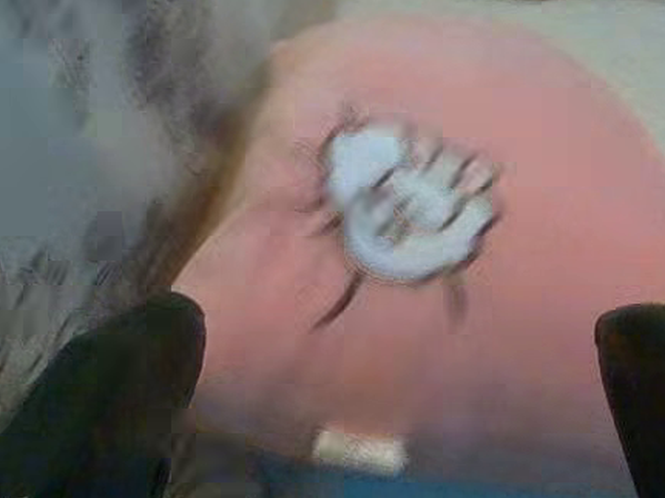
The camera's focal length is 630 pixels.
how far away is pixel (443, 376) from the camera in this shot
226 mm
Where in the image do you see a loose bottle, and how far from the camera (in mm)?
No loose bottle in view, so I can't say.
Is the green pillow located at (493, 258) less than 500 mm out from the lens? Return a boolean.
I don't see any green pillow in this image.
